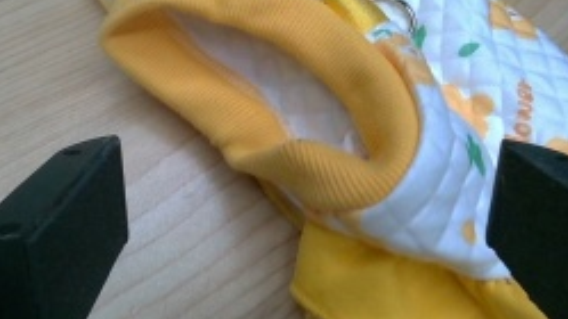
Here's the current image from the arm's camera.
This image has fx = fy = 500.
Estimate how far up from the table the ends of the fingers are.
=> I'd estimate 5.5 cm.
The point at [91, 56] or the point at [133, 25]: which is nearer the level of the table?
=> The point at [91, 56] is lower.
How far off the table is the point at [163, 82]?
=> Its height is 1.7 cm.
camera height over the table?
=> The camera is at 15.3 cm.
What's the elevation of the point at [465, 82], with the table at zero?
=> Its height is 2.0 cm.
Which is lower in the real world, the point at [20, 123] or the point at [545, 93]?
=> It's the point at [20, 123].
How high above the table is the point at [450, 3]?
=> Its height is 2.5 cm.
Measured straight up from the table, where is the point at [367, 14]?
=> Its height is 4.3 cm.
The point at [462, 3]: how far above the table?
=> Its height is 2.7 cm.
